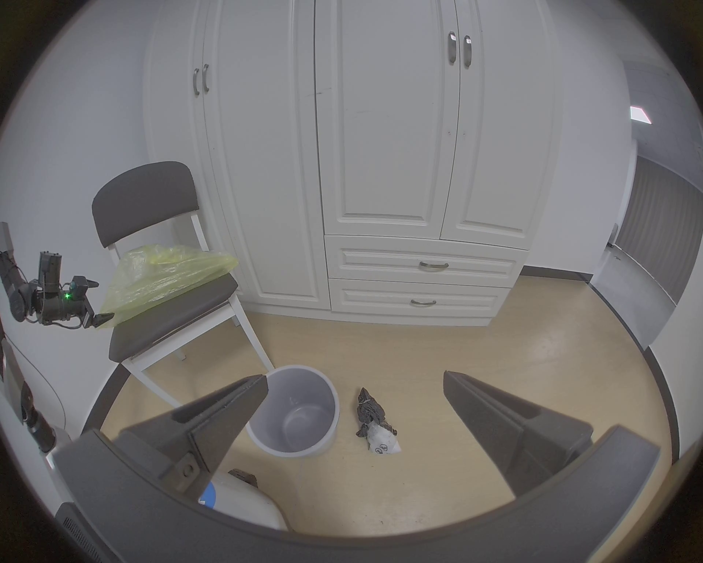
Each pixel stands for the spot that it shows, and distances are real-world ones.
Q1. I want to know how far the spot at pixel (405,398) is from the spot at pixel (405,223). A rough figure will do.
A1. 61 cm

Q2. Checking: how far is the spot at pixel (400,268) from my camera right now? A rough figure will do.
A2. 69 cm

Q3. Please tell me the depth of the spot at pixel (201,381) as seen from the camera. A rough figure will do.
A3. 61 cm

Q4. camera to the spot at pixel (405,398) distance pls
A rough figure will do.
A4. 60 cm

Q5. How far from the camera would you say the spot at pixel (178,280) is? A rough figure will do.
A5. 36 cm

